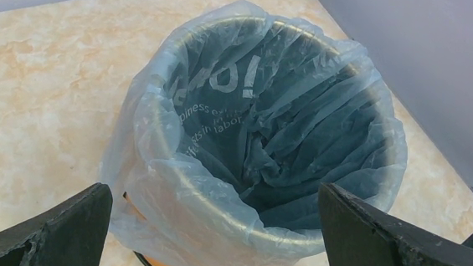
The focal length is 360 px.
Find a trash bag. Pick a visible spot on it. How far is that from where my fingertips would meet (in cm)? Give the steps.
Where the fingertips would meet: pixel (213, 193), depth ~ 14.9 cm
Trash bag: pixel (258, 119), depth ~ 44.8 cm
Ahead = object depth - fingertip depth = 44.8 - 14.9 = 29.9 cm
Right of the fingertips ~ 5.5 cm
Down from the fingertips ~ -5.3 cm
Straight-line distance = sqrt(ahead**2 + right**2 + down**2) = sqrt(29.9**2 + 5.5**2 + (-5.3)**2) = 30.9 cm
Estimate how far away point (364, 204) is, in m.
0.12
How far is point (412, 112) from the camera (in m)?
0.82
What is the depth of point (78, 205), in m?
0.12
